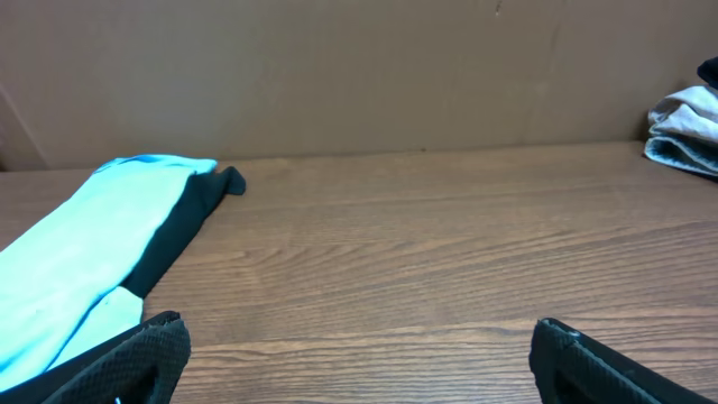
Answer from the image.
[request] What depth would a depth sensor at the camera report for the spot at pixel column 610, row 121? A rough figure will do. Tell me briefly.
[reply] The depth is 635 mm.
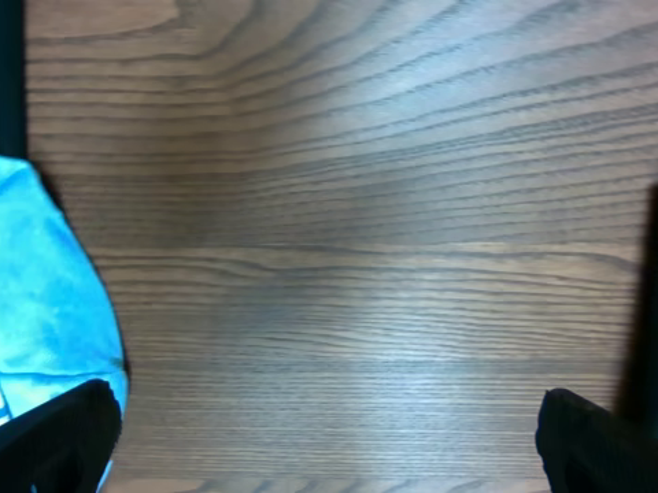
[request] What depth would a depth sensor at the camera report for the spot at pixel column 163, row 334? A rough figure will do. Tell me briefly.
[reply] The depth is 259 mm.
